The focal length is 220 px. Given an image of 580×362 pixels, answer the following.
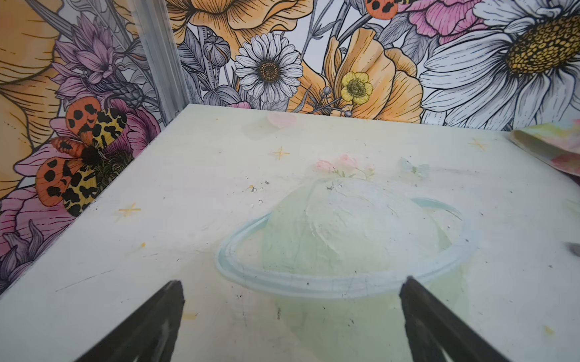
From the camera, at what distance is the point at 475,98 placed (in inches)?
15.56

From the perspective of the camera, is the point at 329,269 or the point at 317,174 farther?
the point at 317,174

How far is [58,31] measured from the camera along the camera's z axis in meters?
0.249

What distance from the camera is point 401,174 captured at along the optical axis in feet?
1.013

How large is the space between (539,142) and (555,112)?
0.428ft

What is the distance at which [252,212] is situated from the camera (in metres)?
0.259

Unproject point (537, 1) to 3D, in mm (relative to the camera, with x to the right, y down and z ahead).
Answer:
(356, -241, 302)

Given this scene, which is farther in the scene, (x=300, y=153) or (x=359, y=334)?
(x=300, y=153)

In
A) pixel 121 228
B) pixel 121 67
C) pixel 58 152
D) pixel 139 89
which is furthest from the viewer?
pixel 139 89

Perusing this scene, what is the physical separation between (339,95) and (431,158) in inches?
7.66

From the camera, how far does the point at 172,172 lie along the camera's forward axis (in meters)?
0.302

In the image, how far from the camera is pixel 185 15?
1.222ft

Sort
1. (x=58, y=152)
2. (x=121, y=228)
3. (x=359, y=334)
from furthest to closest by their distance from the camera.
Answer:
(x=58, y=152), (x=121, y=228), (x=359, y=334)

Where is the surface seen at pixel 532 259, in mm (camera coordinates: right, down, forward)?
(244, 73, 226)

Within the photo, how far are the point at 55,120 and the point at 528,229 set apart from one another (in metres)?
0.555

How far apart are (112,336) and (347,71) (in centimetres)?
43.1

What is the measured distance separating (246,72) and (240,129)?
122 mm

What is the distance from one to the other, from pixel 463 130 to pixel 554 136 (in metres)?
0.110

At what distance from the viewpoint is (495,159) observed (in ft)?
1.105

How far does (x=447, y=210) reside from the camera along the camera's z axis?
267 millimetres

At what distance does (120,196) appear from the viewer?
0.270m

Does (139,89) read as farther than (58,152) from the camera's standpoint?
Yes

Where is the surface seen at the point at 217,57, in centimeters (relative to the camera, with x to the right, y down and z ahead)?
(-13.6, -21.8, 41.1)
